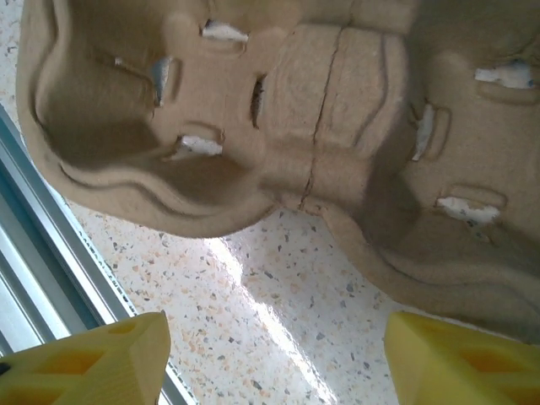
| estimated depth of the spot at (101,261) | 6.3 in |
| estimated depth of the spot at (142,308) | 6.2 in |
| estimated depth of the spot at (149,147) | 5.4 in |
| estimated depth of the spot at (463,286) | 3.4 in |
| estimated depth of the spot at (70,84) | 4.3 in |
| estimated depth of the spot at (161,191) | 4.2 in |
